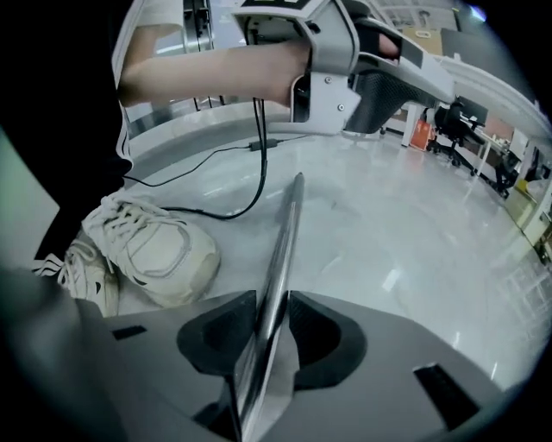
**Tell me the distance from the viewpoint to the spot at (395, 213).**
7.9 in

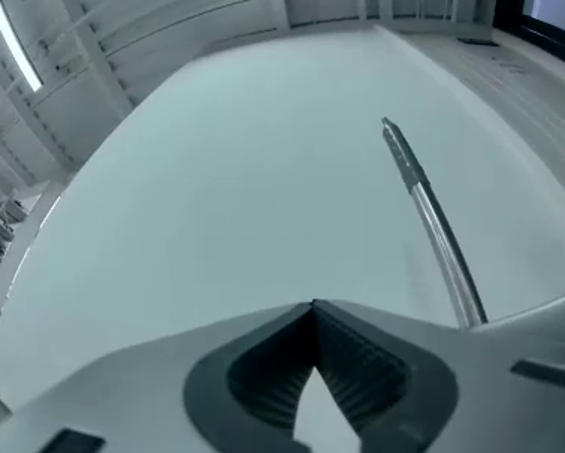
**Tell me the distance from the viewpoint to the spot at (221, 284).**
14.2 in

